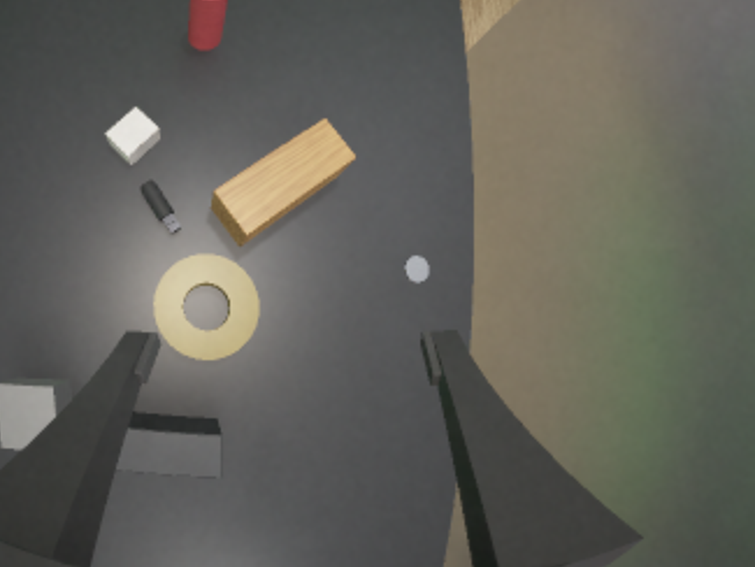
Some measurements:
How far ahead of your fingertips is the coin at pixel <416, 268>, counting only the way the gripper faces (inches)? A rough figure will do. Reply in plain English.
For the fingertips to be even with the coin at pixel <416, 268>, the arm must advance 8 inches.
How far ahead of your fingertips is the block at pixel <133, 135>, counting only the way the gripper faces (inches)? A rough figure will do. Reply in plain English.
For the fingertips to be even with the block at pixel <133, 135>, the arm must advance 8 inches.
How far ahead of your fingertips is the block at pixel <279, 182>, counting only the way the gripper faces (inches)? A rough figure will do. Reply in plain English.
For the fingertips to be even with the block at pixel <279, 182>, the arm must advance 7 inches.
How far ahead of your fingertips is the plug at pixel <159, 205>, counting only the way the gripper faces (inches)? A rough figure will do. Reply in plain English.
For the fingertips to be even with the plug at pixel <159, 205>, the arm must advance 7 inches.
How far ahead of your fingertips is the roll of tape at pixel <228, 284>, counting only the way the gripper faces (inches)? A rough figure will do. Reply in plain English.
For the fingertips to be even with the roll of tape at pixel <228, 284>, the arm must advance 6 inches.
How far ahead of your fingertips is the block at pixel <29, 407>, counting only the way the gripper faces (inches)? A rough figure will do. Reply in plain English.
For the fingertips to be even with the block at pixel <29, 407>, the arm must advance 2 inches.
